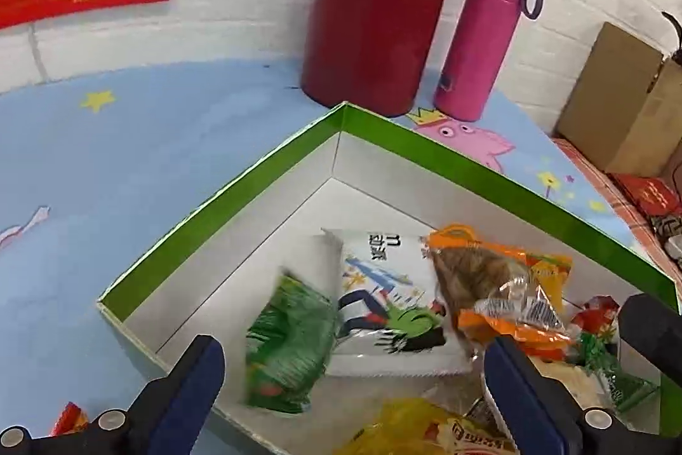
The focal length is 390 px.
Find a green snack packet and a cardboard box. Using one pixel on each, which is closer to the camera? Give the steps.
Green snack packet: pixel (290, 339), depth ~ 18.1 cm
Cardboard box: pixel (625, 119), depth ~ 54.0 cm
Comparison: 18.1 < 54.0
Answer: green snack packet
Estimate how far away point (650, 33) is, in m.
0.566
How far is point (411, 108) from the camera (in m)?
0.436
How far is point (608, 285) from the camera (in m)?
0.244
